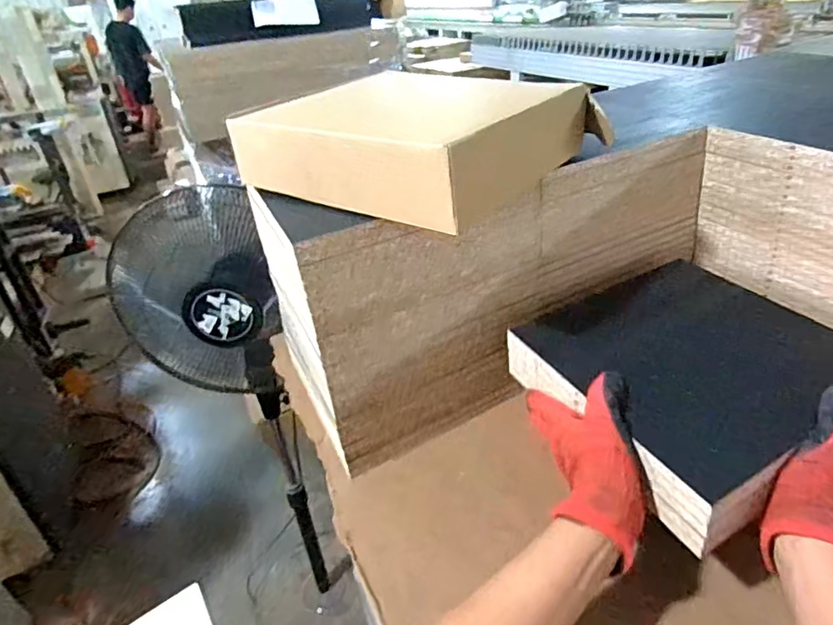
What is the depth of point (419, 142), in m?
0.583
